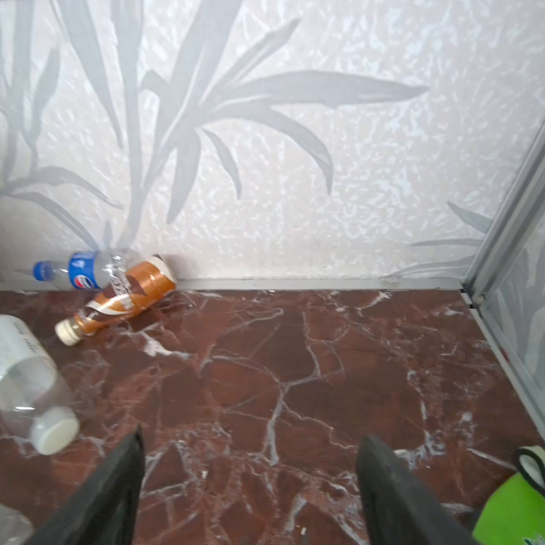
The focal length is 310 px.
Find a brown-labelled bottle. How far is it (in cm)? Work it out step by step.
Location: (130, 294)
Edge pixels: (104, 287), (123, 319)
Apparent size = sqrt((123 - 104)^2 + (319 - 287)^2) = 37 px
Actual size ≈ 4.9 cm
Depth = focal length * actual size / apparent size = 310 * 4.9 / 37 = 41.1 cm
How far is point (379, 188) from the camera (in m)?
0.42
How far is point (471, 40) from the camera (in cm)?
31.1
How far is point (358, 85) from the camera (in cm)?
34.5
